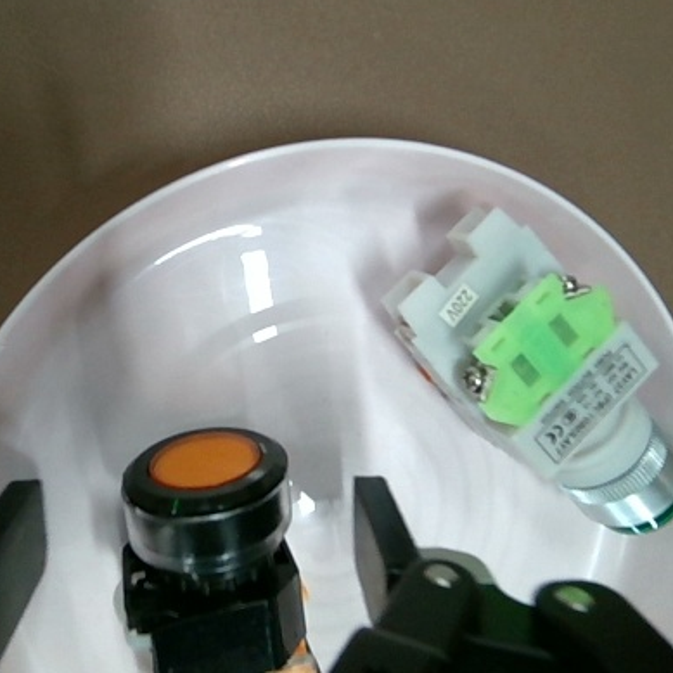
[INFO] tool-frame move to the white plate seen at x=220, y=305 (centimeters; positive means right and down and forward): (+0.6, -5.1, -0.7)
